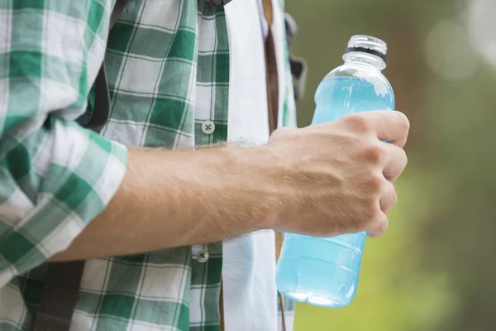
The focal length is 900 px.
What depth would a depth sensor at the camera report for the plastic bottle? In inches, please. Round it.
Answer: 27 in
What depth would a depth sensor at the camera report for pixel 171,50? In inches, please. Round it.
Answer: 24 in
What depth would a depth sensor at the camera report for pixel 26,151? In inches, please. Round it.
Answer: 20 in
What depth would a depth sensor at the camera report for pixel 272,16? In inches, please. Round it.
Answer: 31 in
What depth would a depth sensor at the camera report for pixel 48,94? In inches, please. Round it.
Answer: 20 in
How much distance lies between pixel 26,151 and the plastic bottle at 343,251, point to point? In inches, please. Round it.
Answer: 11 in
